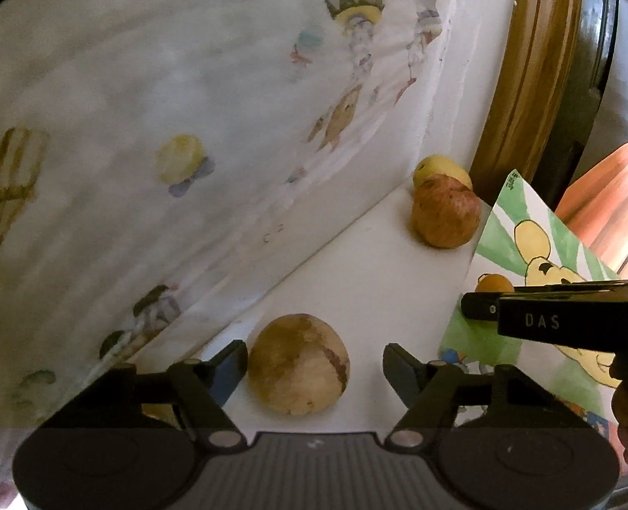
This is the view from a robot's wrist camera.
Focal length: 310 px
What's the straight distance from the orange fruit at <495, 282> over to the yellow fruit at <439, 169>? Reply in plain English. roughly 0.129 meters
How far apart, point to point, are the apple at <445, 211> and the white printed cloth at <167, 151>? Reply in plain English. I'd say 0.217 meters.
Is the apple at <445, 211> or the brown mottled round fruit at <299, 364> the nearer one? Reply in plain English. The brown mottled round fruit, by the look of it.
Compute the depth of the orange fruit at <495, 282> in camera coordinates. Reply in plain English. Its depth is about 0.211 meters.
